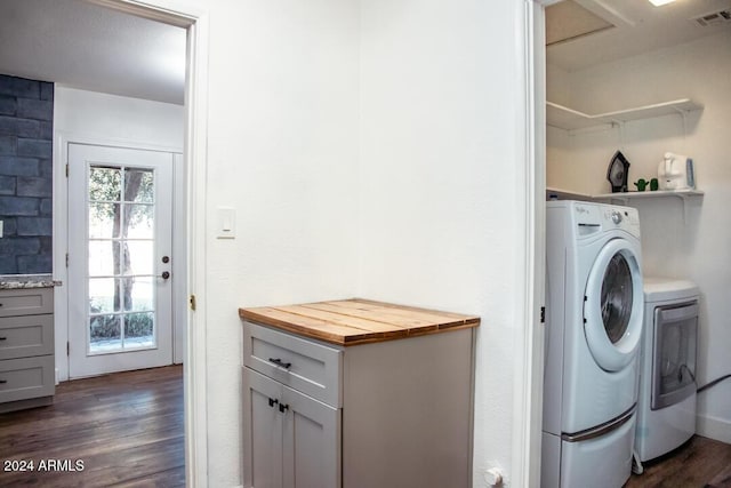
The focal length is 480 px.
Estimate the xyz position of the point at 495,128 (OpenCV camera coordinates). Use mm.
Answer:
(477, -425, 1748)

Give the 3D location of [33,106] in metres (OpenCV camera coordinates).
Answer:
(-2.54, -1.05, 3.64)

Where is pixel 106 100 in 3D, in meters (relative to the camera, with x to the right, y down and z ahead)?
(-2.22, -1.24, 4.08)

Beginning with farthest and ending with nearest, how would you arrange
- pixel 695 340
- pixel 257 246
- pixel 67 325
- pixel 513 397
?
pixel 67 325 > pixel 695 340 > pixel 257 246 > pixel 513 397

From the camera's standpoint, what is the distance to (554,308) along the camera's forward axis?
6.60ft

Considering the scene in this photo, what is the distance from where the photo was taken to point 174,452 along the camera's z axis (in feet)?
8.42

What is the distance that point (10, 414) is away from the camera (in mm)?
3186

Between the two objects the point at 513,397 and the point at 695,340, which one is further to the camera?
the point at 695,340

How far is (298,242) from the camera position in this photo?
2121 millimetres

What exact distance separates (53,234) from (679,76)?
466 centimetres

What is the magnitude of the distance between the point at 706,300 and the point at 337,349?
8.71ft

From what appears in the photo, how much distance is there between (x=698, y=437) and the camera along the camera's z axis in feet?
9.44

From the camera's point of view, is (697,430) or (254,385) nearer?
(254,385)

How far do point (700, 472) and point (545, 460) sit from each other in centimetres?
110

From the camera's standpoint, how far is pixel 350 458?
4.66 ft

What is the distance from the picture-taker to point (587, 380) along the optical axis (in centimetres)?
198

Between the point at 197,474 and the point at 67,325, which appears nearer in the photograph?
the point at 197,474

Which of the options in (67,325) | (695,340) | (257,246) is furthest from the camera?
(67,325)

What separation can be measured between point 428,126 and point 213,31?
3.11ft

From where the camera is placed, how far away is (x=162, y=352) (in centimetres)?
439

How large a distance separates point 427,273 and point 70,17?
244 cm

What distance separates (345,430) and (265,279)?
2.67 feet

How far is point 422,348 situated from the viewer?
1593 mm
